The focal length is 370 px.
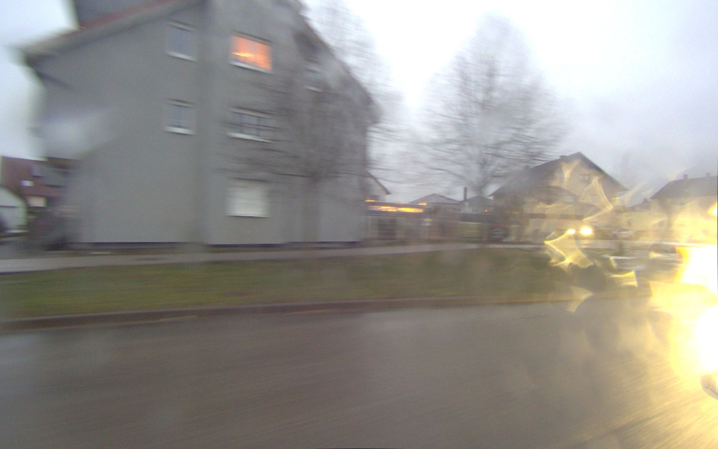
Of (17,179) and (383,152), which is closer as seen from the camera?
(383,152)

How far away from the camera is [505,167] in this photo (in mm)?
12692

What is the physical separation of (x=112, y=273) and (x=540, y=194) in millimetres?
12380

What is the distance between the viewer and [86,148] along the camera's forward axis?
40.6 feet

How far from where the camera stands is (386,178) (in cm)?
1021

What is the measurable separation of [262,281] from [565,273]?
830 centimetres

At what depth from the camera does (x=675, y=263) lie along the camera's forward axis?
13.0m

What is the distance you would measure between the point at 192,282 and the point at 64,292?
2.18 m

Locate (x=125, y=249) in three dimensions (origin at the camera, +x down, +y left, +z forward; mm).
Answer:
(735, 8077, 12565)

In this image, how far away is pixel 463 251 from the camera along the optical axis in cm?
1436

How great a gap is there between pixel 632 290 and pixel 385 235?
36.6ft

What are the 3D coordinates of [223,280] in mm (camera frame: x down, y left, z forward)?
(1144, 3095, 8239)

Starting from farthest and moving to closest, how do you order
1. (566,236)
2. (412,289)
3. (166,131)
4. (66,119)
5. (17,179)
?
(17,179) → (566,236) → (166,131) → (66,119) → (412,289)

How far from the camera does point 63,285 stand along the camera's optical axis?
7.20m

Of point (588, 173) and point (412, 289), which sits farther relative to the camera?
point (588, 173)

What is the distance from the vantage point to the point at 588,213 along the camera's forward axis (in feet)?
170

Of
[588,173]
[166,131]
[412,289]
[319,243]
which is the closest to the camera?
[412,289]

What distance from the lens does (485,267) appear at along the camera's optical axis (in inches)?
431

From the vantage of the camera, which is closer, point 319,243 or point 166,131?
point 166,131

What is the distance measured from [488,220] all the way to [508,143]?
1062 centimetres

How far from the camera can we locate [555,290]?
848 centimetres

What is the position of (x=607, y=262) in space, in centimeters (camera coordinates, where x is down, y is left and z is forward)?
(115, -835, 1253)

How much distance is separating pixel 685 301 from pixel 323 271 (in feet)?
25.9
